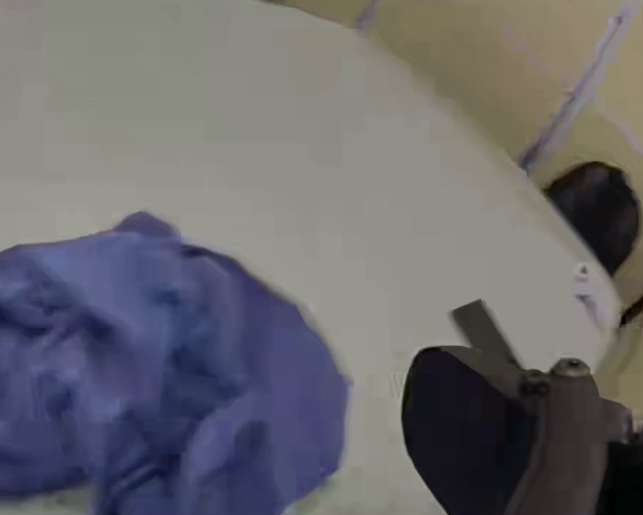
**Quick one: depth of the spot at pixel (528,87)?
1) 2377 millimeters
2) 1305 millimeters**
2)

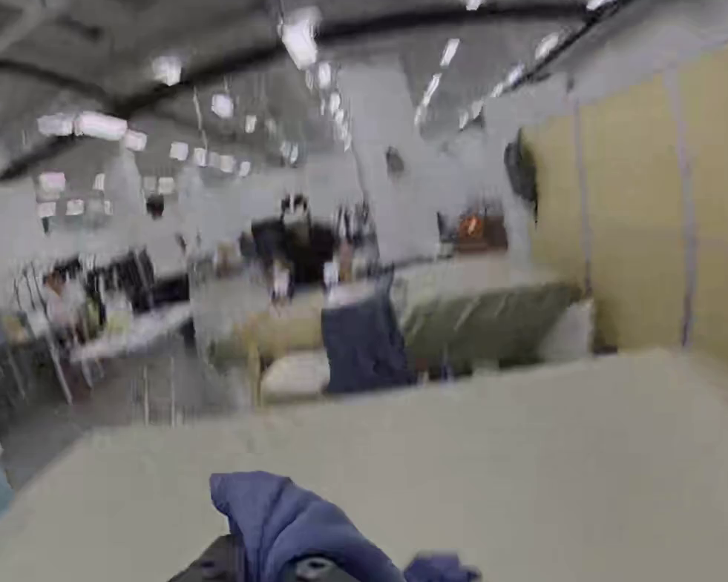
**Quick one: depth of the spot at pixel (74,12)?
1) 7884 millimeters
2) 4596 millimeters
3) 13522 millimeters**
2)

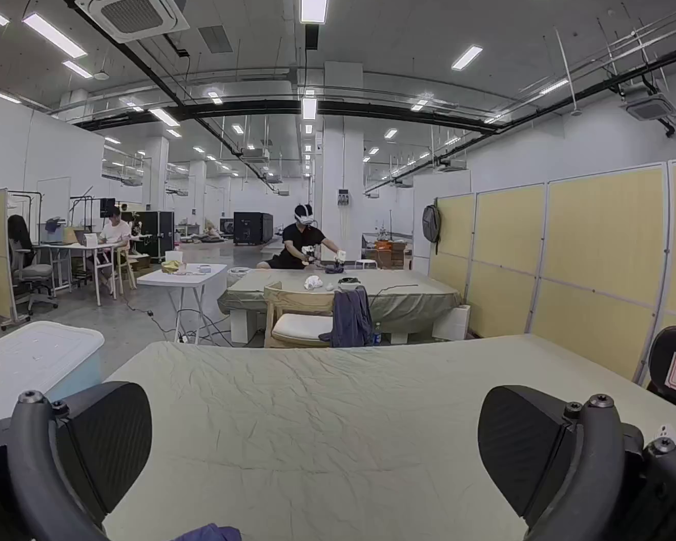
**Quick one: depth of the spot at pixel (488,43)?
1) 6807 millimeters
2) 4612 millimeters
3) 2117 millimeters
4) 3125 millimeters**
2)

